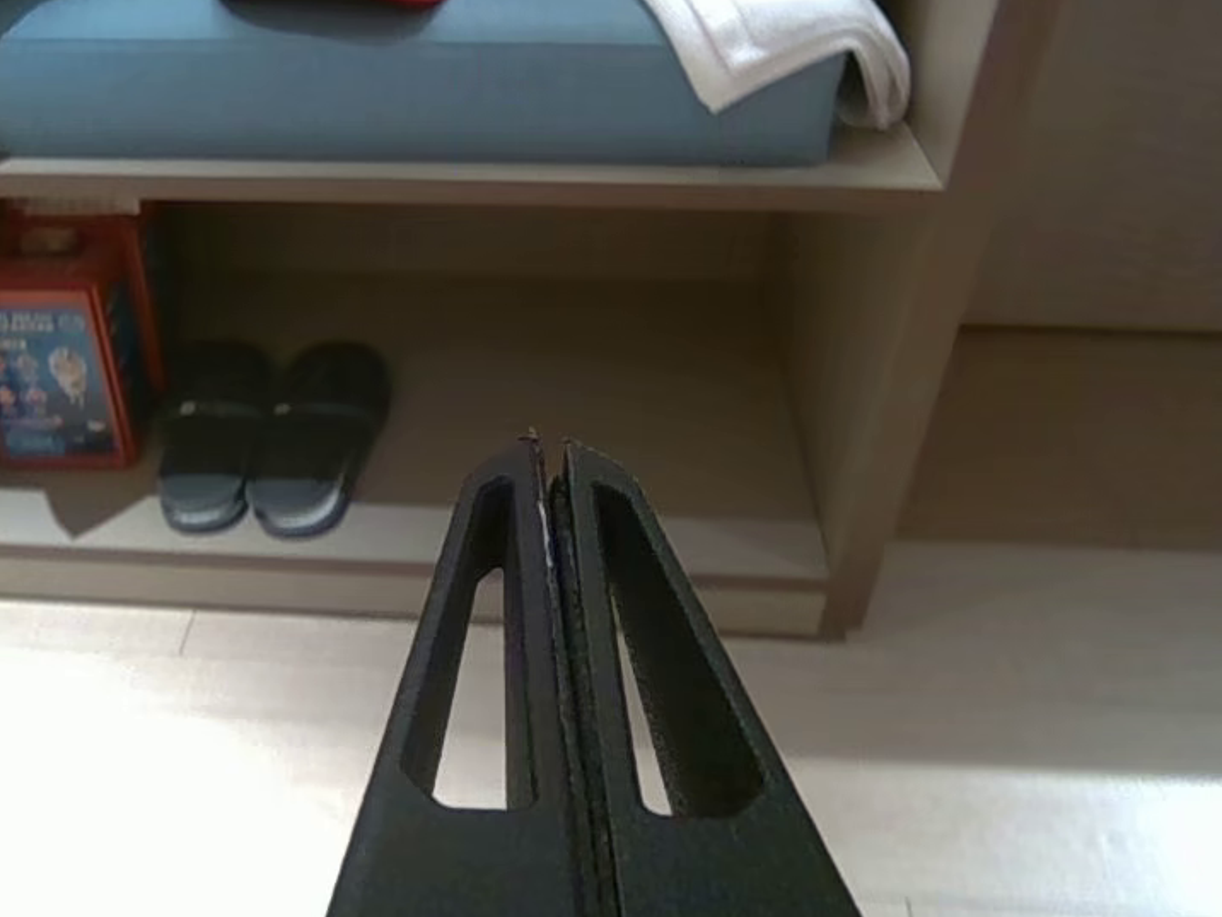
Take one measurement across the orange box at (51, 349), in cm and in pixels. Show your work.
Real size ≈ 19.8 cm
Edge pixels: (32, 257), (75, 466)
Apparent size = √((75 − 32)² + (466 − 257)²) = 213 px
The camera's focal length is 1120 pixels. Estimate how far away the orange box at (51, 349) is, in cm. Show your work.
Depth = focal length × real size ÷ apparent size = 1120 × 19.8 ÷ 213 = 104.1 cm
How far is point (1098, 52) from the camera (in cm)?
113.7
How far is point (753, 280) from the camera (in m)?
1.30
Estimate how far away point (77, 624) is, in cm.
103.1
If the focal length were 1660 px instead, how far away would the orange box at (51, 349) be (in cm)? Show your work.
Depth = focal length × real size ÷ apparent size = 1660 × 19.8 ÷ 213 = 154.3 cm
